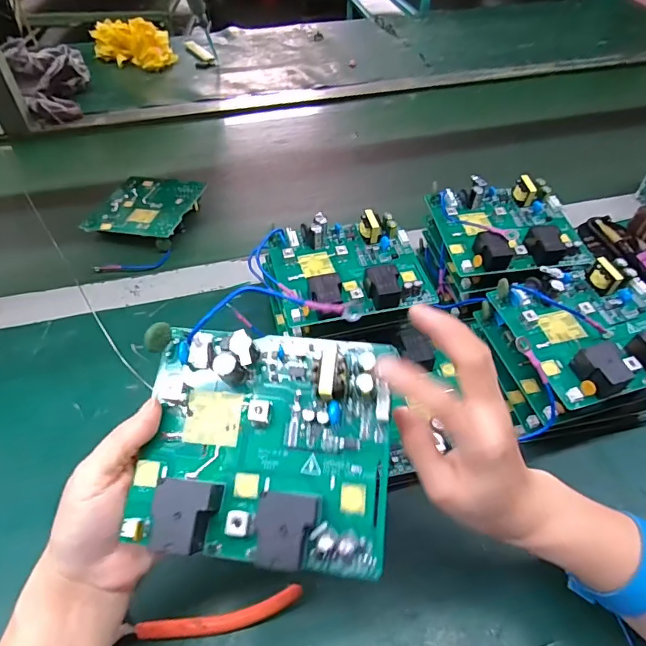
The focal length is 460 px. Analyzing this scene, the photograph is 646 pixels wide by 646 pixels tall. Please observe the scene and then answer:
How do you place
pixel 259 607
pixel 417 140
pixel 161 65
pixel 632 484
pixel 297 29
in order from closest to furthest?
pixel 259 607 < pixel 632 484 < pixel 417 140 < pixel 161 65 < pixel 297 29

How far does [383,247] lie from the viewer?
428 mm

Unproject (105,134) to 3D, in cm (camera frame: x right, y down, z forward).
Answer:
(-35.5, -30.7, 75.4)

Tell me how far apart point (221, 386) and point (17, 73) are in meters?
0.837

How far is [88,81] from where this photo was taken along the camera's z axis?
0.849 m

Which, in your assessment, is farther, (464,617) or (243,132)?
(243,132)

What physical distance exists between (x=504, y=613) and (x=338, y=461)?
17.7cm

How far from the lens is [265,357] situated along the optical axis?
25.8 cm

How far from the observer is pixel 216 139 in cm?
73.7

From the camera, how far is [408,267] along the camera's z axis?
0.419 m

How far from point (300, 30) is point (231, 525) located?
114.2 cm

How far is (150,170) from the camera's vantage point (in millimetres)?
698

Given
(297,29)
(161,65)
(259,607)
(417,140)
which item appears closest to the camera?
(259,607)

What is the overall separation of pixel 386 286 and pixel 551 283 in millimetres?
130

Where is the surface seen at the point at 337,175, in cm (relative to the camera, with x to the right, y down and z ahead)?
(2.2, -22.5, 70.5)

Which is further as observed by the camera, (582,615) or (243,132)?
(243,132)

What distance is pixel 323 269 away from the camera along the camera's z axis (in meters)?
0.413

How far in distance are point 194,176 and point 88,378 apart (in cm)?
37.5

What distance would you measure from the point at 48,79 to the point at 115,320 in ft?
1.928

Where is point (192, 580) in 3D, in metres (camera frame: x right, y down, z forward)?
(-0.090, 0.178, 0.319)

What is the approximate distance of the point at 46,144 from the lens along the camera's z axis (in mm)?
736

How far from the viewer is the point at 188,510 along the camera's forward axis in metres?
0.215

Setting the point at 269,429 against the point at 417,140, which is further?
the point at 417,140
